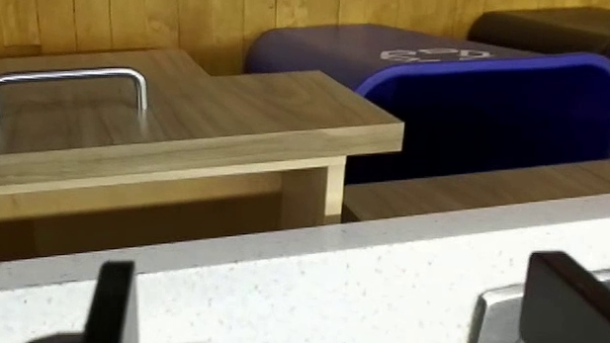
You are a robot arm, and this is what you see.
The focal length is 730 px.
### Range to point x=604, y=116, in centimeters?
About 95.8 cm.

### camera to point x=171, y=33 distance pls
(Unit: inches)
About 46.8 in.

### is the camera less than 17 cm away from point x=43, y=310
No.

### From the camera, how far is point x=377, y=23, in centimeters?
About 131.4 cm.

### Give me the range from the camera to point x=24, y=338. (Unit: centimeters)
About 39.9 cm.

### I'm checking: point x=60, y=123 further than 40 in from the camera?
No.

